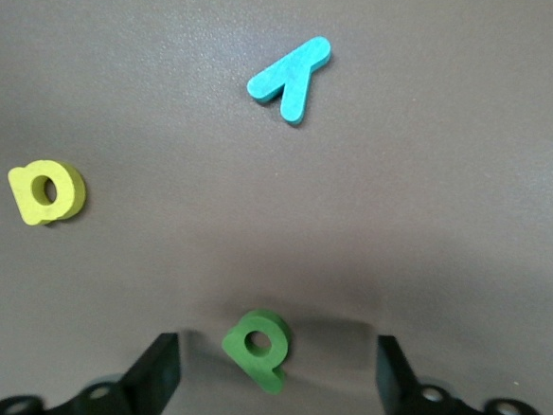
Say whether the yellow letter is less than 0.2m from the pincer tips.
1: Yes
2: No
1
